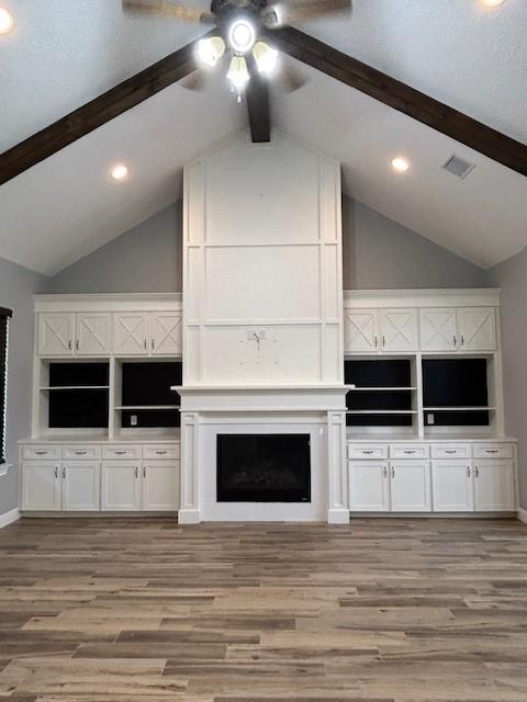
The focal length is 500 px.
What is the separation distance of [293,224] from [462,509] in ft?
12.0

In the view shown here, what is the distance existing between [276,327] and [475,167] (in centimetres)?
247

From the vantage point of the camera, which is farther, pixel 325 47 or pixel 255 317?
pixel 255 317

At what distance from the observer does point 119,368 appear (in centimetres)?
618

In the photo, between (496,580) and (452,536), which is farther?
(452,536)

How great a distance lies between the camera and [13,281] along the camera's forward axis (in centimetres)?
555

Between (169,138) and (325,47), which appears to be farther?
(169,138)

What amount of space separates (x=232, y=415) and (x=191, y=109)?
3.13 metres

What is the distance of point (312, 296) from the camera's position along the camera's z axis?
5.53 m

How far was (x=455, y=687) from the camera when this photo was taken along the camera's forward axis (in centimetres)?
244

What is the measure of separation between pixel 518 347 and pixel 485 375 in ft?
2.54

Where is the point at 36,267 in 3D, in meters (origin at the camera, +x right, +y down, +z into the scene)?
(-2.68, -0.99, 5.91)

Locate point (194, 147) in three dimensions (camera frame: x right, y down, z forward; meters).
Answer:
(-0.75, -2.21, 5.44)

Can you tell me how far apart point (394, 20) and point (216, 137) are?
2.38 meters

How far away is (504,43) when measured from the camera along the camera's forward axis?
333 cm

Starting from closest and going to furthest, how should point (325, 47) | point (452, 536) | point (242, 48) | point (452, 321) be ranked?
point (242, 48)
point (325, 47)
point (452, 536)
point (452, 321)

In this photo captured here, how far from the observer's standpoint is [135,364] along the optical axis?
630cm

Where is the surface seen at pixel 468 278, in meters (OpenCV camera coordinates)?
(2.49, -0.89, 6.10)

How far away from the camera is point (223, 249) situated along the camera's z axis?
18.4 ft

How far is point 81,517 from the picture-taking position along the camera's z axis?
18.6 feet

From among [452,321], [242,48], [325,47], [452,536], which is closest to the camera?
[242,48]

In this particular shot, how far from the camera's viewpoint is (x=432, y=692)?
240 cm

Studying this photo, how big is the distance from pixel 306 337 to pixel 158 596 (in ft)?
9.77
